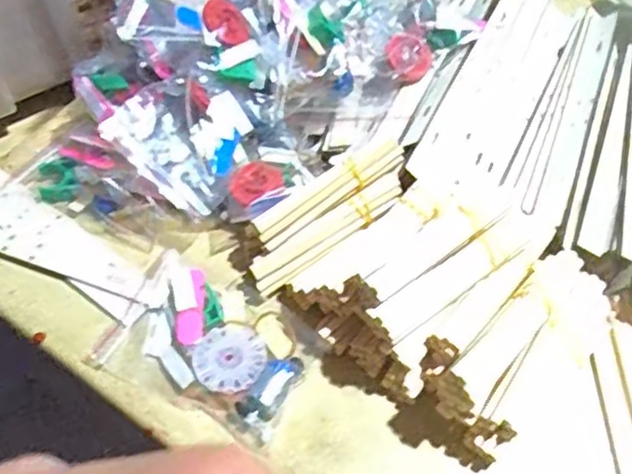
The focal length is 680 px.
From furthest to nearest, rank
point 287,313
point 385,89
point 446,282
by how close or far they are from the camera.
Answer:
point 385,89, point 287,313, point 446,282

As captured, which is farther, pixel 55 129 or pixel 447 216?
pixel 55 129

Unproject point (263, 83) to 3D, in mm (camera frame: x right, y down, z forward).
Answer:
(-33, -98, 432)

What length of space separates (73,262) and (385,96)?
0.228 meters

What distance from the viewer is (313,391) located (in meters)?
0.375

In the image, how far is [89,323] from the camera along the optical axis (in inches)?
15.39

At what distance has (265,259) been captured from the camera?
40.0 centimetres

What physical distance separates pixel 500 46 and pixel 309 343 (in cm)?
24.8

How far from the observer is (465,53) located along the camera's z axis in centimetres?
46.2

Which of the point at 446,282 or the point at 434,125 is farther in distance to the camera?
the point at 434,125

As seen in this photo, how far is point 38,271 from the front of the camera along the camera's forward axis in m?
0.415

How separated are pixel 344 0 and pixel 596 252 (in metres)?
0.247

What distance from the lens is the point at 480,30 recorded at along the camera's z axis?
47.5 cm

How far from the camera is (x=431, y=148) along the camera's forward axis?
1.372 ft

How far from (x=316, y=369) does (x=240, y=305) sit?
0.058 meters

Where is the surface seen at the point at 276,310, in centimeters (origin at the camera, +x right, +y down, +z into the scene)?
(-2.3, 4.3, 40.0)

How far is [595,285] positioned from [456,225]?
86mm

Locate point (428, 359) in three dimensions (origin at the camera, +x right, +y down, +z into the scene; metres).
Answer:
(0.060, 0.065, 0.358)

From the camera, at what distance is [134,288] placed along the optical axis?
0.406 metres

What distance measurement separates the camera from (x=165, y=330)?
1.274 feet

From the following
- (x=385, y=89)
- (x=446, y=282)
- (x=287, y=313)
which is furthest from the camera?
(x=385, y=89)

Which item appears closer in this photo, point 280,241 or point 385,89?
point 280,241

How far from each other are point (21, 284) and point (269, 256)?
15.2 centimetres
